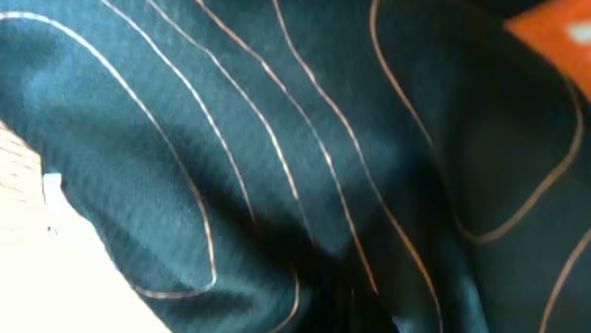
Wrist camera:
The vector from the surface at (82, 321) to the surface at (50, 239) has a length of 3.3 centimetres.
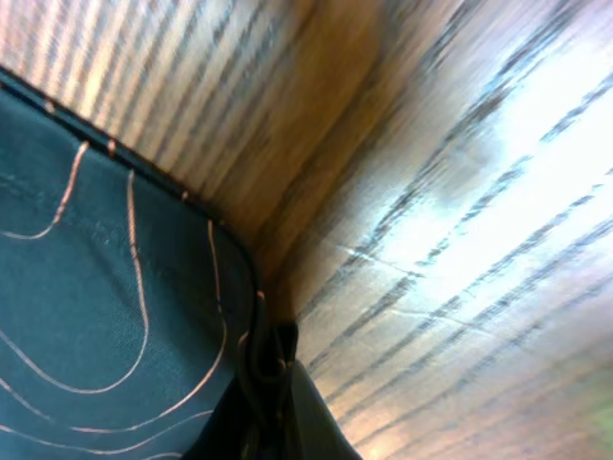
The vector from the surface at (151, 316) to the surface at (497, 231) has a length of 7.4 centimetres.
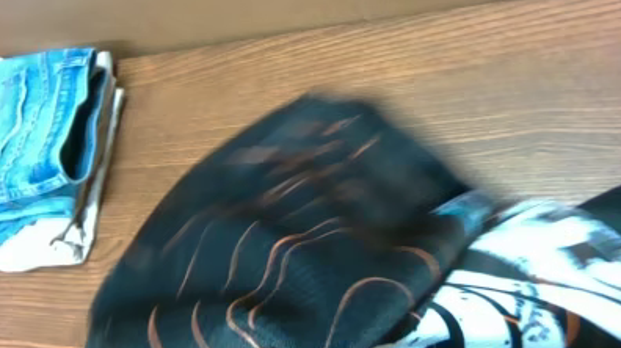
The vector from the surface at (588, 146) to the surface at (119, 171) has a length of 50.9 centimetres.
